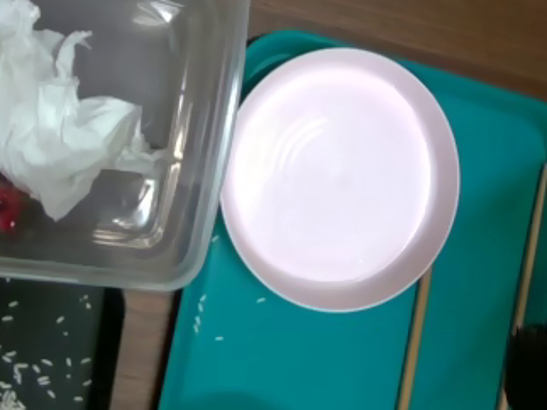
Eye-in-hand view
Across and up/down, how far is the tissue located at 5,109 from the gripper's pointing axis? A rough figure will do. 13 cm to the left, 4 cm down
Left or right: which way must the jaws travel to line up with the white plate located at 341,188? right
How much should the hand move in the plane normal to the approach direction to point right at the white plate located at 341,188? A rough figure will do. 7 cm to the right, 13 cm down
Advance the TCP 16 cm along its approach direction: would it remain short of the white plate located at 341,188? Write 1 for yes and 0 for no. 1
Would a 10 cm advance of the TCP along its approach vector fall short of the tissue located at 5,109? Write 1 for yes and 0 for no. 1
